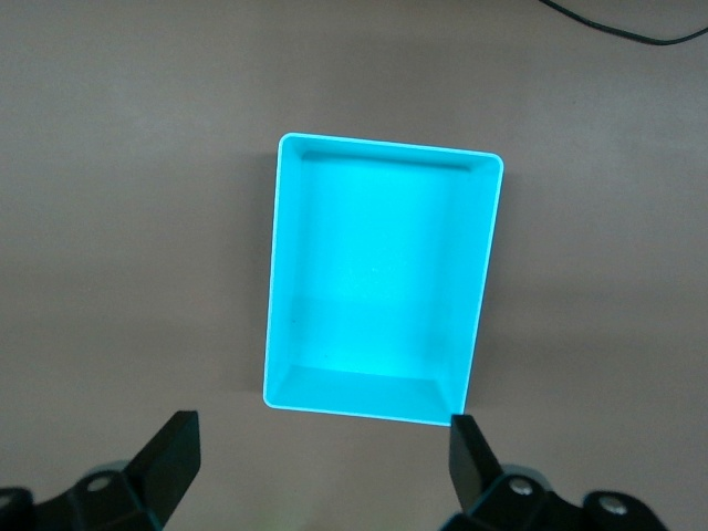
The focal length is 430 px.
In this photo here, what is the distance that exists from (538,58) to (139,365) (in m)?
0.673

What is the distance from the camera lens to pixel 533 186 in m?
0.550

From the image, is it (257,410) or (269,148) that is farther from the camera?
(257,410)

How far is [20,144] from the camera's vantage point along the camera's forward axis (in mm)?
558

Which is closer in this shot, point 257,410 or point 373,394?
point 373,394

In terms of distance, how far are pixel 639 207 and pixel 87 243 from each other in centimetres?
73.7

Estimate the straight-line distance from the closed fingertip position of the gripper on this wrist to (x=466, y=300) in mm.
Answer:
370

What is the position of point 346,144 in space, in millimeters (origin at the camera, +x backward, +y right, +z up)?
(-471, -11, 135)

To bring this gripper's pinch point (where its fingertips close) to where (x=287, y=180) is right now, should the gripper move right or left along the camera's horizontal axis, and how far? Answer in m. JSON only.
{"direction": "left", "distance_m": 0.067}

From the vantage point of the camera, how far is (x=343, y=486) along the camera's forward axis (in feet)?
2.092

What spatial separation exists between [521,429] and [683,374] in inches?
9.21

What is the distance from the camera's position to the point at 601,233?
1.831 feet

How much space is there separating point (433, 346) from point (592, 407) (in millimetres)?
246

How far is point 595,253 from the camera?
22.16 inches

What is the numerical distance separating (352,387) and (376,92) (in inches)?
14.95

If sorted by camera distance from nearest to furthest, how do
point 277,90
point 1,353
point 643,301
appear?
point 277,90
point 643,301
point 1,353

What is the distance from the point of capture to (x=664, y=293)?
570 mm

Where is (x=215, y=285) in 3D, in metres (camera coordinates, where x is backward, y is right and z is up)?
(-0.587, -0.194, -0.026)

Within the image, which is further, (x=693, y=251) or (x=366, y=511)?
(x=366, y=511)

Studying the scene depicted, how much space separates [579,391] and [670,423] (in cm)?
14.2

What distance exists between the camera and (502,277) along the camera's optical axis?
57.1cm

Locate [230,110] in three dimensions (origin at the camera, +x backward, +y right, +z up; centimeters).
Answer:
(-54.4, -16.1, 20.1)

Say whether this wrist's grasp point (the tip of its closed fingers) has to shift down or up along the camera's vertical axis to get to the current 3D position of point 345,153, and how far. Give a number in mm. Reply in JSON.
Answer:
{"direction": "up", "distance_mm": 200}

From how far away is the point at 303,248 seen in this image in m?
0.570

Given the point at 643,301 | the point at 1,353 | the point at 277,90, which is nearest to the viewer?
the point at 277,90

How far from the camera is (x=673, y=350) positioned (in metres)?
0.583

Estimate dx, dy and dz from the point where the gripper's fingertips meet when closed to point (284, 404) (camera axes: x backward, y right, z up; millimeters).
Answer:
(-347, -75, -104)
